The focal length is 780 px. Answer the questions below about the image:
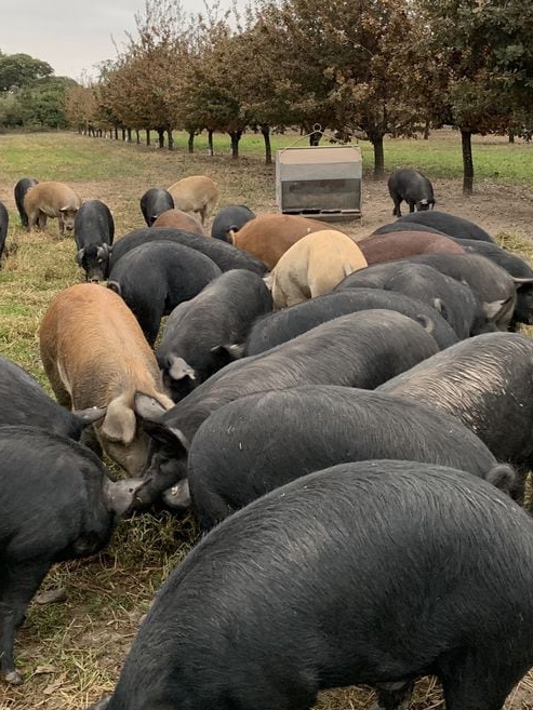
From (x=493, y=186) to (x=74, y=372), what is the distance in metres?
18.5

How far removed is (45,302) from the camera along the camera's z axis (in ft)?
30.3

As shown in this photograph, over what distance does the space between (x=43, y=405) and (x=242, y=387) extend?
3.96 ft

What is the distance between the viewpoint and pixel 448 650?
2731 mm

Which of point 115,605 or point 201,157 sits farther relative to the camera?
point 201,157

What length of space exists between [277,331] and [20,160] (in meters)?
35.2

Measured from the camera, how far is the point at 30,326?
8.07 m

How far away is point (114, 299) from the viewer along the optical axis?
6623 millimetres

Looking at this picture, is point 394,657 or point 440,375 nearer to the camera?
point 394,657

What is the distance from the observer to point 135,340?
5.79m

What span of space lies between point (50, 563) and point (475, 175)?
23.3 meters

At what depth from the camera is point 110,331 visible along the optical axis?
567 cm

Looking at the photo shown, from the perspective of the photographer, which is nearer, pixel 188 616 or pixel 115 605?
pixel 188 616

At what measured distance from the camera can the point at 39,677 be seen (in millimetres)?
3376

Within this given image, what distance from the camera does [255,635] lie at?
8.47 feet

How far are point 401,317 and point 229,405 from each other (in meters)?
1.75

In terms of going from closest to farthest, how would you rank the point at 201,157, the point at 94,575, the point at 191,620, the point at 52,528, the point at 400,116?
the point at 191,620
the point at 52,528
the point at 94,575
the point at 400,116
the point at 201,157

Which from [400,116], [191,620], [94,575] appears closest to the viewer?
[191,620]

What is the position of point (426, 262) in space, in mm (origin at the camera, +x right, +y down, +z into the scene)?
(1466, -868, 7273)

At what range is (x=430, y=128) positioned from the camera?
2056 cm

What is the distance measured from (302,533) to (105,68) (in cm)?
7909

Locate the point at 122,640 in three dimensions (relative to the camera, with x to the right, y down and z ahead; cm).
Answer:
(-66, 130, 361)

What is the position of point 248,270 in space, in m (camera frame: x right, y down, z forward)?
(-0.20, -0.88, 7.98)
